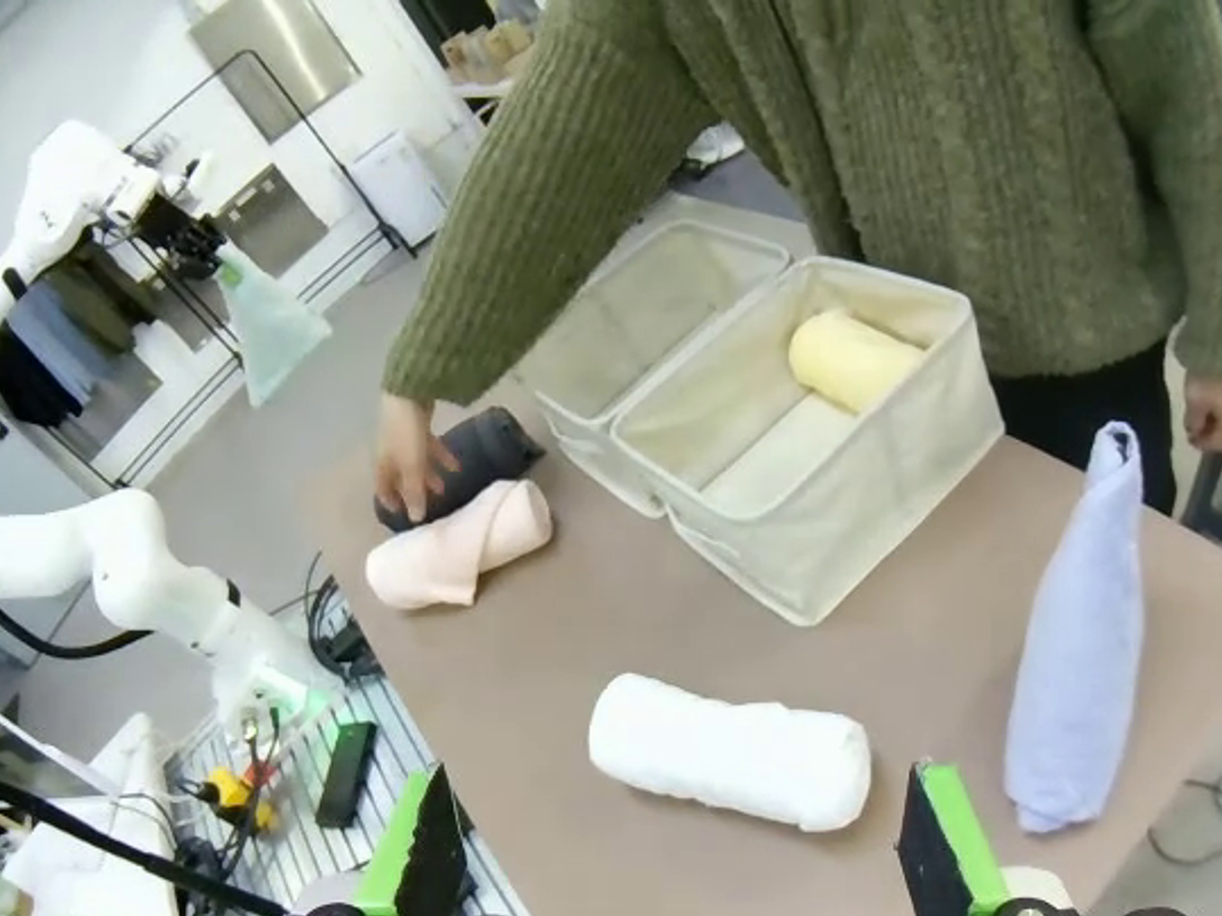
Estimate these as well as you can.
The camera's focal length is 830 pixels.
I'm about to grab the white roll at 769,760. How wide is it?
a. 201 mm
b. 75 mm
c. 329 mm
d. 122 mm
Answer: b
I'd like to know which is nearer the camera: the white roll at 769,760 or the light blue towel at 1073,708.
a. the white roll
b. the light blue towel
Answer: b
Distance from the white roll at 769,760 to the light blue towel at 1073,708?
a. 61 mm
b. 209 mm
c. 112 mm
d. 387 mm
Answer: b
